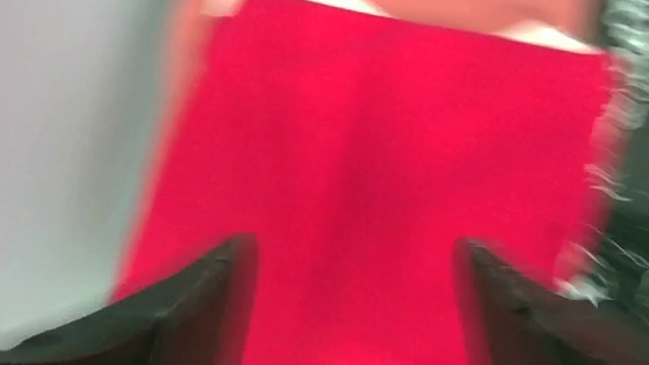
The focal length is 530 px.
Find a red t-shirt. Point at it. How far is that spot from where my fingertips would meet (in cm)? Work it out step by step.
Where the fingertips would meet: pixel (353, 254), depth ≈ 14.9 cm
Red t-shirt: pixel (360, 140), depth ≈ 29.0 cm
Forward = object depth − fingertip depth = 29.0 − 14.9 = 14.1 cm
Right of the fingertips ≈ 0.2 cm
Down from the fingertips ≈ -4.4 cm
Straight-line distance = √(forward² + right² + down²) = √(14.1² + 0.2² + (-4.4)²) = 14.8 cm
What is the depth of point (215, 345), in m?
0.107
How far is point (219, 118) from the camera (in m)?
0.295
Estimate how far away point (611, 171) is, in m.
0.330
